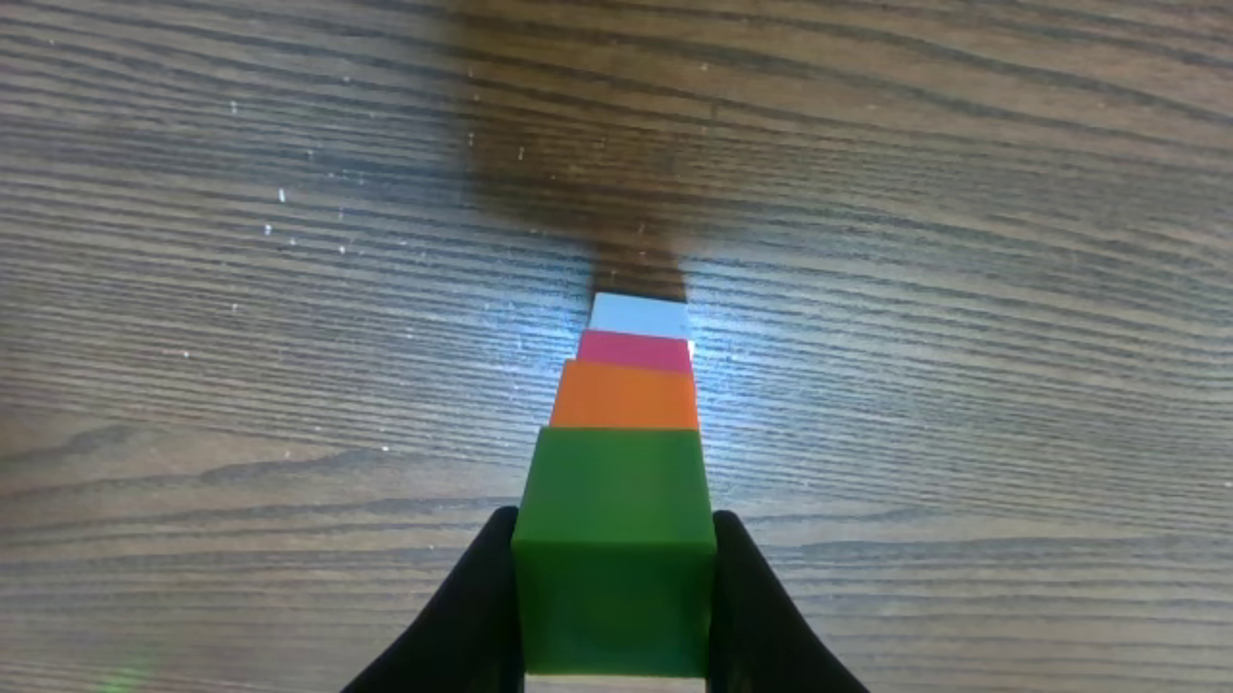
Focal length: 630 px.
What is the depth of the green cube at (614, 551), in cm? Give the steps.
Actual size ≈ 2.6 cm
Edges: (513, 550), (713, 553)
Size in the image = √((713 − 513)² + (553 − 550)²) = 200 px
Distance from the camera = focal length × actual size ÷ size in the image = 630 × 2.6 ÷ 200 = 8.2 cm
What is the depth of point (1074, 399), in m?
0.18
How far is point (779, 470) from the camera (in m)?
0.20
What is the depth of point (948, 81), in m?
0.15
